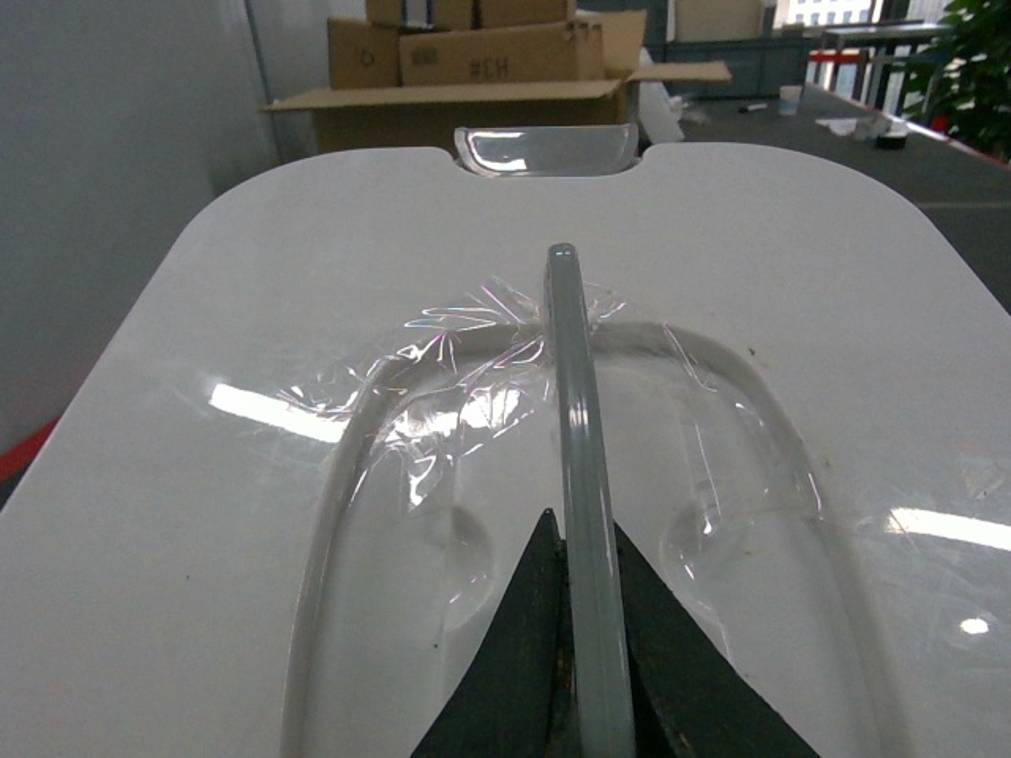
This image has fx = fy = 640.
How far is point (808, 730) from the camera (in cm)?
9.8
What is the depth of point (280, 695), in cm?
10.3
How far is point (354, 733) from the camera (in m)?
0.100
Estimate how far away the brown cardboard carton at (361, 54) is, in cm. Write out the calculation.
Physical size ~ 10.2 cm
Endpoints: (329, 54), (397, 54)
Apparent size = 397 - 329 = 68 px
Distance from the camera = focal length * physical size / apparent size = 640 * 10.2 / 68 = 96.0 cm
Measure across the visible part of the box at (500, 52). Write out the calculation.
Physical size ~ 30.6 cm
Endpoints: (400, 56), (602, 49)
Apparent size = sqrt((602 - 400)**2 + (56 - 49)**2) = 202 px
